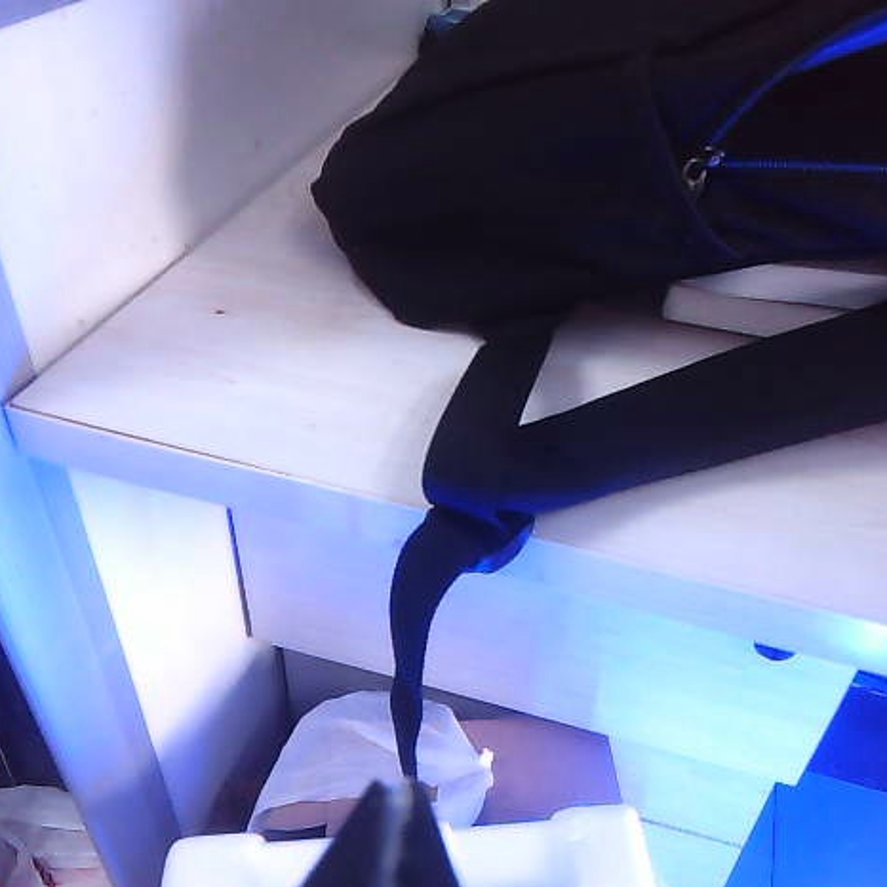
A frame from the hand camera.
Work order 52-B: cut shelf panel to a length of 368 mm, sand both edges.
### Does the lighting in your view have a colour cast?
Yes, a strong blue-violet cast.

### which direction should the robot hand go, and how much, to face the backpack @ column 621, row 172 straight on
57mm to the right, 17mm up

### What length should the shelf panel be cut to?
368 mm

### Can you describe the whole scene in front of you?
A black bag-like item with a zip lies on a pale wooden surface, and one of its dark straps hangs over the front edge. Below the surface there are pale panels, a white plastic bag and a white object near the bottom. Bright blue areas show at the lower right, and a dark gripper tip pokes in from the bottom edge.

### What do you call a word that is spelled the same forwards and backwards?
A word that reads the same in both directions is called a palindrome.

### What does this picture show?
It shows a black zipped bag with straps resting on a light wooden surface, with one strap dangling over the edge above a white plastic bag.

